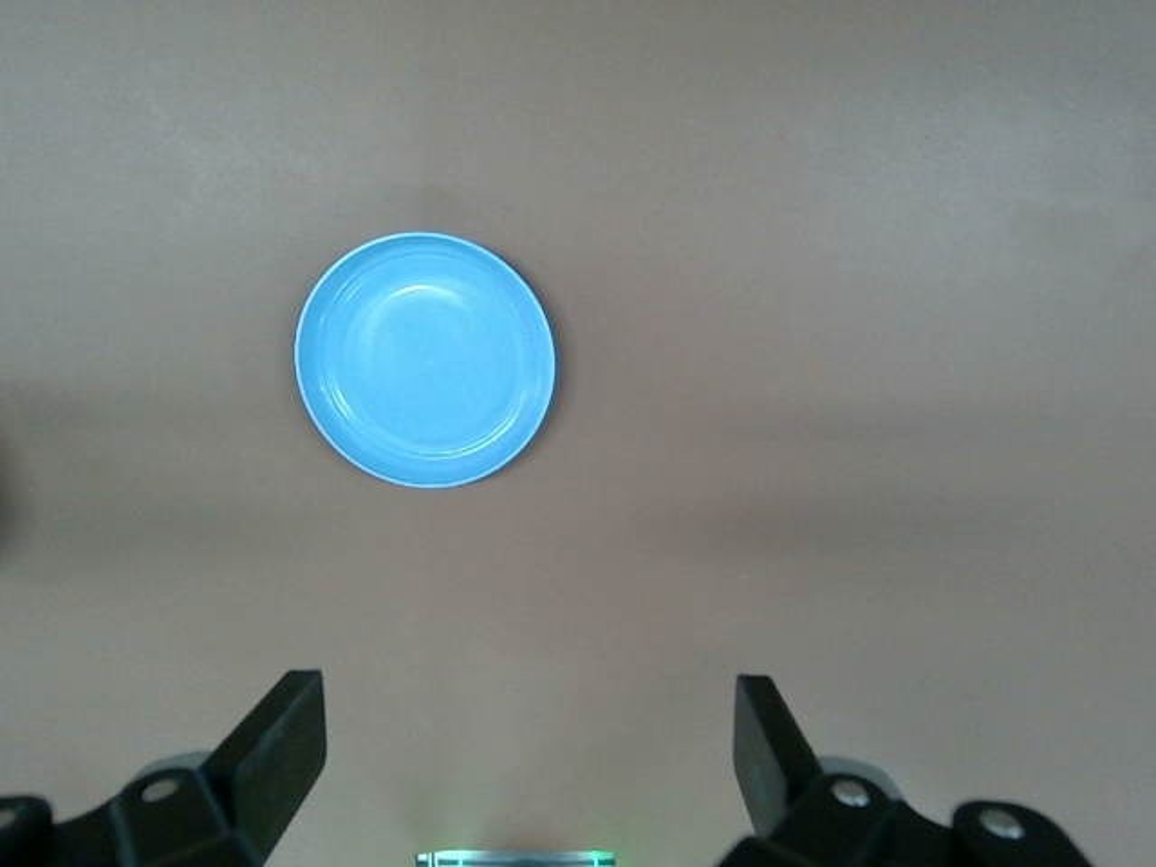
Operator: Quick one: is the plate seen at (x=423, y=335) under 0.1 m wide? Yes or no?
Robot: No.
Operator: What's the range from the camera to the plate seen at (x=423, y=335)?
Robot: Approximately 0.546 m.
